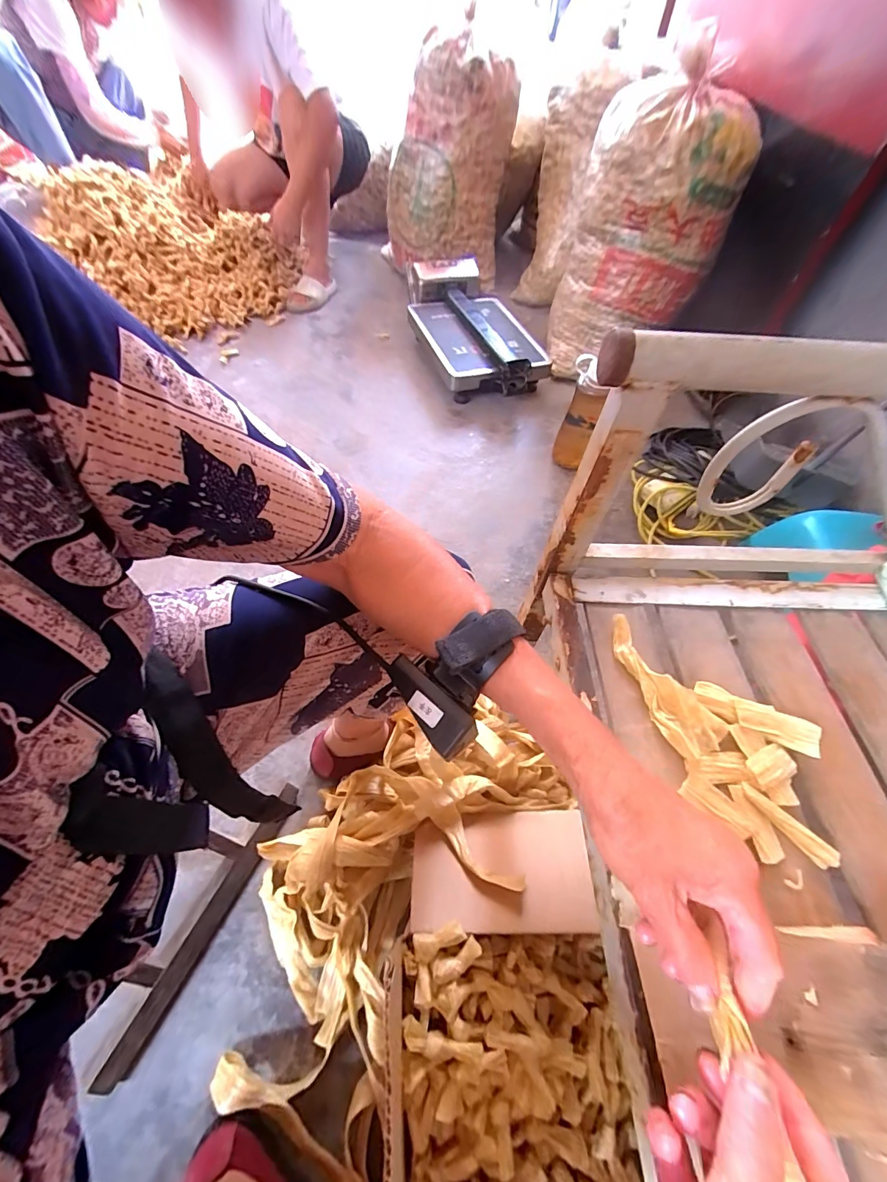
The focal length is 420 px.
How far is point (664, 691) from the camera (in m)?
0.367
